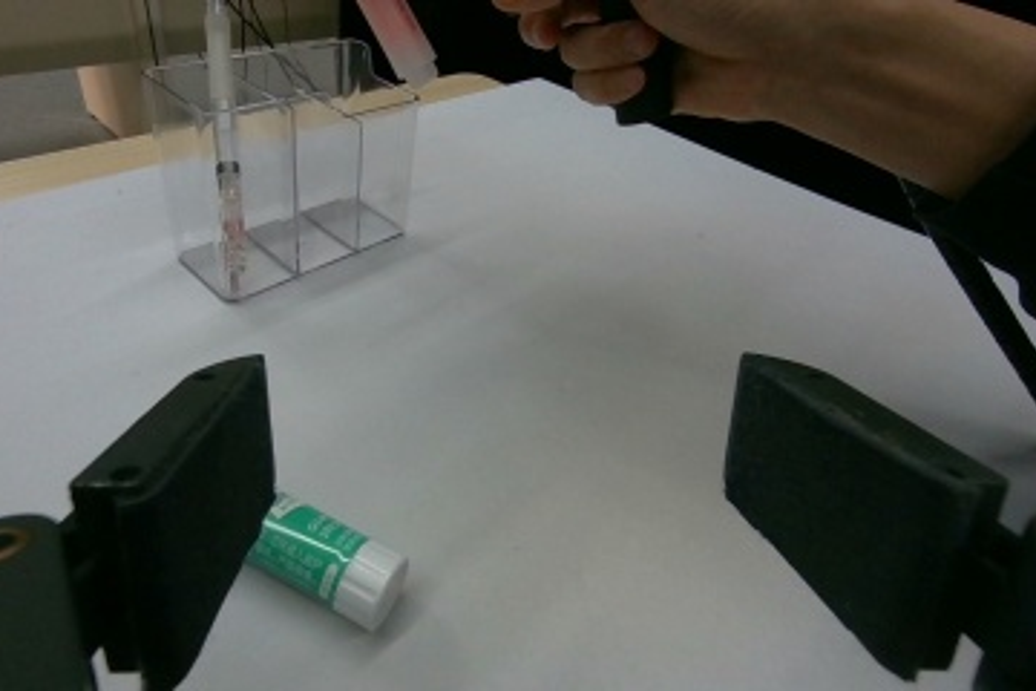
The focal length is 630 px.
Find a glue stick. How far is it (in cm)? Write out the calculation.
Position in the image: (323, 559)
Edge pixels: (308, 598), (348, 528)
Span in the image = √((348 - 308)² + (598 - 528)²) = 81 px
Actual span ≈ 2.5 cm
Distance = focal length · actual span / span in the image = 630 · 2.5 / 81 = 19.4 cm
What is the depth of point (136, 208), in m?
0.383
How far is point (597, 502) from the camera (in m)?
0.256
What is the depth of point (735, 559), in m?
0.243
